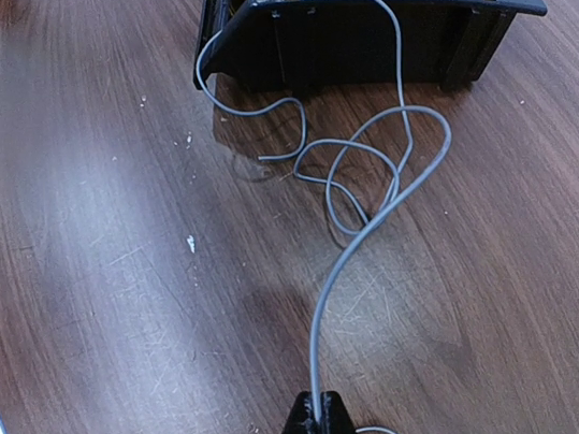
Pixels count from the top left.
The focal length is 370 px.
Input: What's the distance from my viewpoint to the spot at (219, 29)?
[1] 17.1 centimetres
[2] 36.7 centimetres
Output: [1] 17.1 centimetres
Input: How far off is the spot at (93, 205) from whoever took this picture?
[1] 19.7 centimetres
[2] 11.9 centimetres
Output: [1] 19.7 centimetres
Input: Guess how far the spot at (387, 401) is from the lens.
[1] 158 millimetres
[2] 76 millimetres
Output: [1] 158 millimetres
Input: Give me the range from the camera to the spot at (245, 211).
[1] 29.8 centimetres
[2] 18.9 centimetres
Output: [2] 18.9 centimetres
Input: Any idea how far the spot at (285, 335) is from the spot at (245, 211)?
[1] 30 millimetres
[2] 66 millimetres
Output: [2] 66 millimetres
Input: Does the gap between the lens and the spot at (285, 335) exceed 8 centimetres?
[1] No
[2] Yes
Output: [2] Yes
